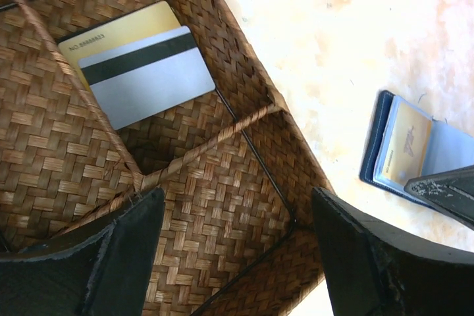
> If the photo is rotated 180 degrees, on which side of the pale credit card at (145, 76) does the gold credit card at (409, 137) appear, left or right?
Left
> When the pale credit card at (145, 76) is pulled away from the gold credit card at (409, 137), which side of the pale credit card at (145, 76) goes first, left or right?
Left
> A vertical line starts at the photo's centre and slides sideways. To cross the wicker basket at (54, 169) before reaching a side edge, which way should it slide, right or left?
Left
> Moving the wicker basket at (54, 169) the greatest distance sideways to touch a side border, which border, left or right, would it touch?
Right
